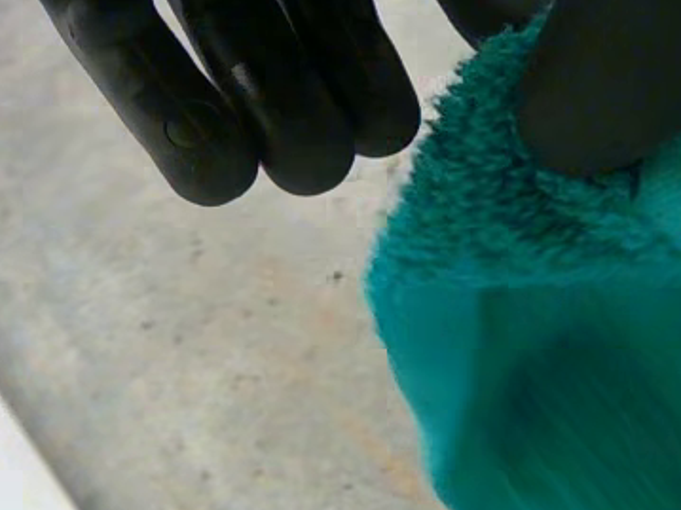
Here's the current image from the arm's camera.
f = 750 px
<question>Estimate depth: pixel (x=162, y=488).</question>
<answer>around 65.1cm</answer>
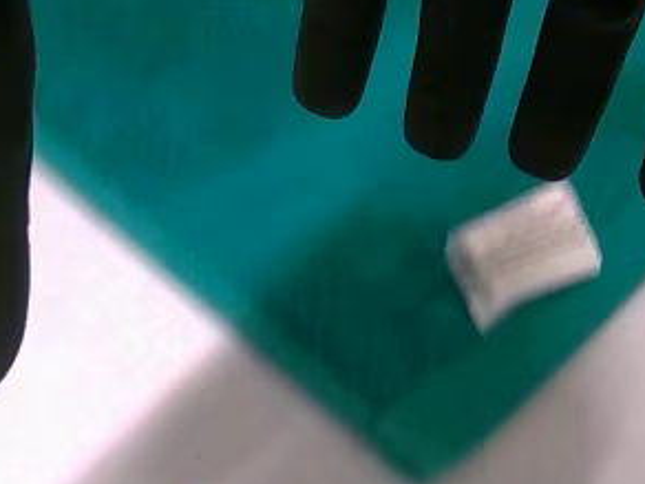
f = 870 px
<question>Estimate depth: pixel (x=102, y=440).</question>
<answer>around 19.6cm</answer>
